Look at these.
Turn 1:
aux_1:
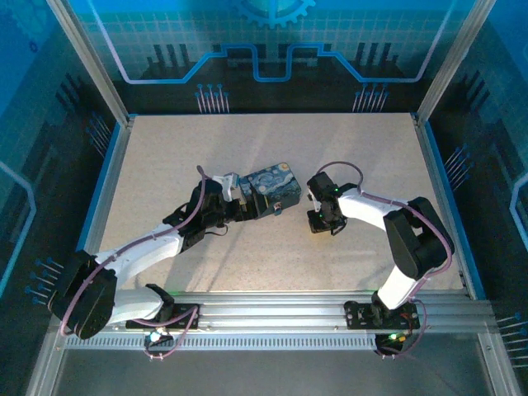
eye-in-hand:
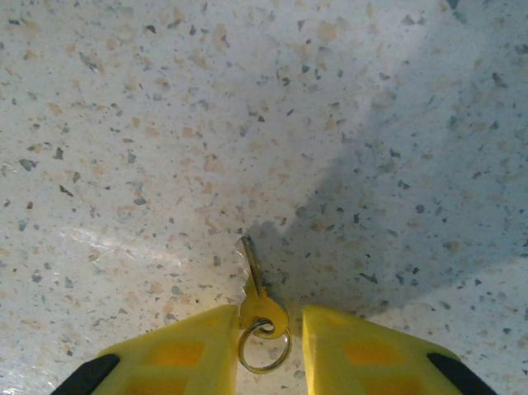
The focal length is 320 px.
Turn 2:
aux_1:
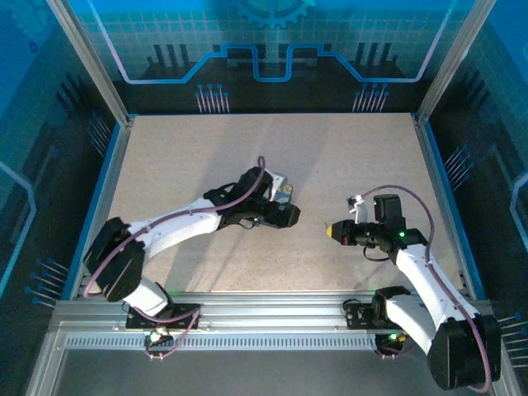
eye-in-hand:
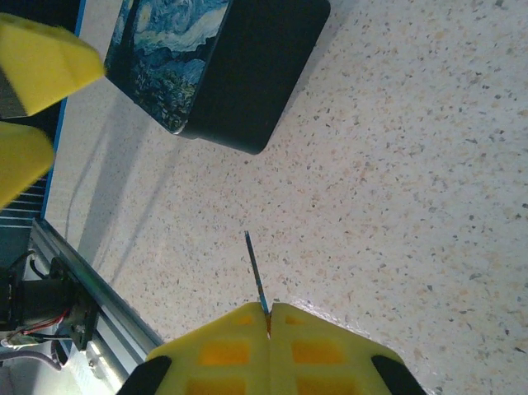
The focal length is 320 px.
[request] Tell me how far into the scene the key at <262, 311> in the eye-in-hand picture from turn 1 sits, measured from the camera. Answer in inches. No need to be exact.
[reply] 4
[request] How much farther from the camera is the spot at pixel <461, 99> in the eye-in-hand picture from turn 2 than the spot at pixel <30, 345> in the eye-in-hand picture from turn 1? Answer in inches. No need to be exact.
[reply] 2
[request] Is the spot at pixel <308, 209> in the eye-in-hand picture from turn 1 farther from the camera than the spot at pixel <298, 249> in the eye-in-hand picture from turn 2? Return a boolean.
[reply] false
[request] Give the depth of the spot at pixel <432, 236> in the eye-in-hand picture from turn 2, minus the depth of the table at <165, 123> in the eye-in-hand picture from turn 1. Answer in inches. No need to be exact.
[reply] 3
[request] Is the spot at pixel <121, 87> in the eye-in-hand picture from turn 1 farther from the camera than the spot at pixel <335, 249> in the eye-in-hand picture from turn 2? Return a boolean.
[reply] false
